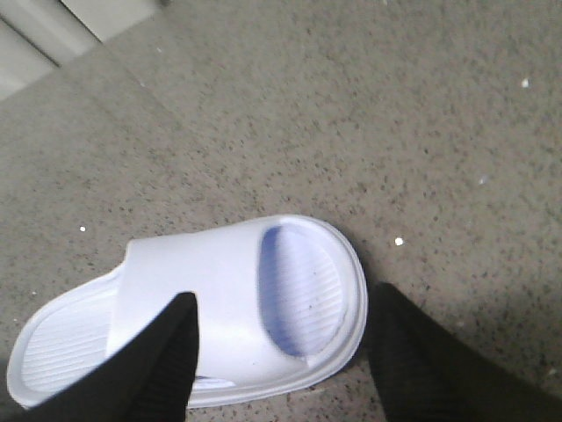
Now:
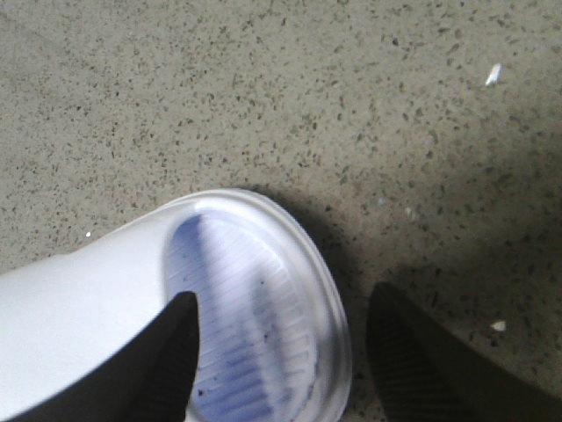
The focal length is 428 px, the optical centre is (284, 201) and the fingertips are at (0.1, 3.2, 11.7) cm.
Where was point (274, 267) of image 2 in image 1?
[326, 263]
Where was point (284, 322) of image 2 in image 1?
[326, 296]
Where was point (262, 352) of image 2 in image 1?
[306, 315]
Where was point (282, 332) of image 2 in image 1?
[323, 302]
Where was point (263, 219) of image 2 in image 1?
[326, 232]
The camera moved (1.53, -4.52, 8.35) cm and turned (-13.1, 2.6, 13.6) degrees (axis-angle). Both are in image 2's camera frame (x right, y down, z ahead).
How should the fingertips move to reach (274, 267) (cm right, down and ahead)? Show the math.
Same point in image 1: (326, 263)
Lens distortion: small
Corrected for the turn = (326, 263) rotated by (13.1, -2.6, -13.6) degrees = (308, 156)
Parallax in y = 156 - 267 = -111 px
Pixels from centre = 156 - 201 = -45 px
Depth = (focal length × move down - pixels from centre × move ahead) / parallax = (428 × (-4.52) - (-45) × 8.35) / (-111) = (-1934.56 - (-375.75)) / (-111) = -1558.81 / (-111) = 14.0 cm
Right of the camera = (x - centre x) × depth / focal length = (274 - 284) × 14.0 / 428 = -0.3 cm
Down from the camera = (y - centre y) × depth / focal length = (267 - 201) × 14.0 / 428 = 2.2 cm
From the fingertips = (right, down, depth) - fingertips = (-0.3, 2.2, 14.0) - (0.1, 3.2, 11.7) = (-0.4, -1.0, 2.3) cm
If I closed now, would that point be between the fingertips? no
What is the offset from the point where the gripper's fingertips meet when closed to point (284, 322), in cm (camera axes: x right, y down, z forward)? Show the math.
Same point in image 1: (326, 296)
Lens distortion: small
Corrected for the turn = (326, 296) rotated by (13.1, -2.6, -13.6) degrees = (315, 187)
Parallax in y = 187 - 322 = -135 px
Pixels from centre = 187 - 201 = -14 px
Depth = (focal length × move down - pixels from centre × move ahead) / parallax = (428 × (-4.52) - (-14) × 8.35) / (-135) = (-1934.56 - (-116.9)) / (-135) = -1817.66 / (-135) = 13.5 cm
Right of the camera = (x - centre x) × depth / focal length = (284 - 284) × 13.5 / 428 = 0.0 cm
Down from the camera = (y - centre y) × depth / focal length = (322 - 201) × 13.5 / 428 = 3.8 cm
From the fingertips = (right, down, depth) - fingertips = (0.0, 3.8, 13.5) - (0.1, 3.2, 11.7) = (-0.1, 0.6, 1.8) cm
If I closed now, would that point be between the fingertips? maybe
